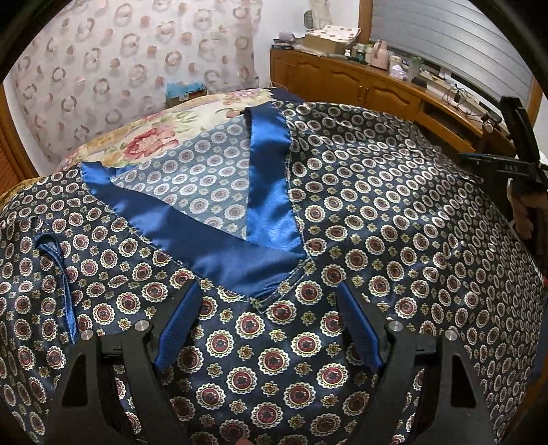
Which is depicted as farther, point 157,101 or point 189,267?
point 157,101

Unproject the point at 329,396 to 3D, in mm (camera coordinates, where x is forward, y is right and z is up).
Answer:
(78, 31, -83)

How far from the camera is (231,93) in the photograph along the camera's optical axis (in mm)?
1105

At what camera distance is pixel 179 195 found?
0.163m

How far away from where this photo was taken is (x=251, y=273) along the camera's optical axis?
12.3 centimetres

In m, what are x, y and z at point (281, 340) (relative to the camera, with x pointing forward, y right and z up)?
(0.098, 0.007, -0.056)

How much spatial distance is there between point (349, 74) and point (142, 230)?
1539 mm

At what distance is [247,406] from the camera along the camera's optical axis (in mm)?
75

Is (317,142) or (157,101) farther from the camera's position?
(157,101)

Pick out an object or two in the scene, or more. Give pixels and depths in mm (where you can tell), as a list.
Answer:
- navy satin garment (360, 191): 164 mm
- blue loop strap (65, 291)
- patterned curtain (130, 68)

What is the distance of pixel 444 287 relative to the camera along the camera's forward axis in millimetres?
109

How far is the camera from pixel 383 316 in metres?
0.074

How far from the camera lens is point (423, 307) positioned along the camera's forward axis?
102 mm

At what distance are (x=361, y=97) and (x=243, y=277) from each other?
1.473 meters

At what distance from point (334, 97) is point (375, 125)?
1400 millimetres

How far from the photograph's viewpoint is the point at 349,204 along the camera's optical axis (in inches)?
6.12
